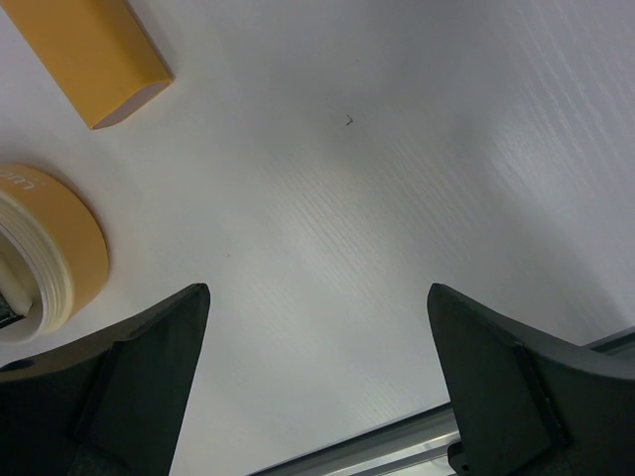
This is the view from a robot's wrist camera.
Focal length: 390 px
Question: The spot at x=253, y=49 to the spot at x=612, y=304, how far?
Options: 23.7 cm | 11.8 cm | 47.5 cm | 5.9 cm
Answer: 23.7 cm

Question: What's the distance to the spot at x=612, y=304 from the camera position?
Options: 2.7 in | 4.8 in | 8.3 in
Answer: 8.3 in

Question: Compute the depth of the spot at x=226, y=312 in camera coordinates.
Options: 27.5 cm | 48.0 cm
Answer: 27.5 cm

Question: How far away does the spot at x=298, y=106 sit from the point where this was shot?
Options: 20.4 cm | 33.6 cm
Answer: 20.4 cm

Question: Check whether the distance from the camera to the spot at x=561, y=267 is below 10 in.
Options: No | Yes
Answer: Yes

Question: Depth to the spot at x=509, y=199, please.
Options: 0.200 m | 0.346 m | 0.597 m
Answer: 0.200 m

